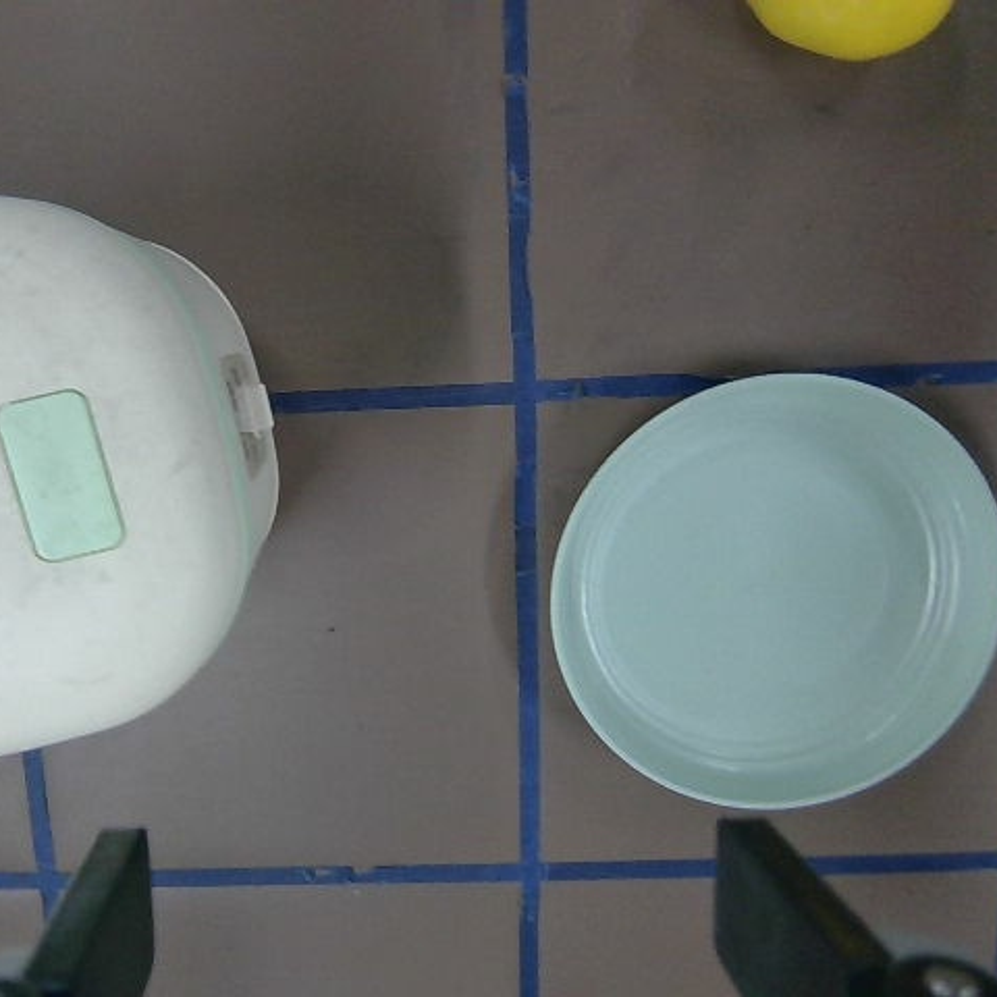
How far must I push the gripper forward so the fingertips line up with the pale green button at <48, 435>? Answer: ~10.8 centimeters
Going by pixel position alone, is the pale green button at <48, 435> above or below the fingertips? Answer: above
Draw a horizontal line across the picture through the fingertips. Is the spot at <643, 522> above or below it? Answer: above
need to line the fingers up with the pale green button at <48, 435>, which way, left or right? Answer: left
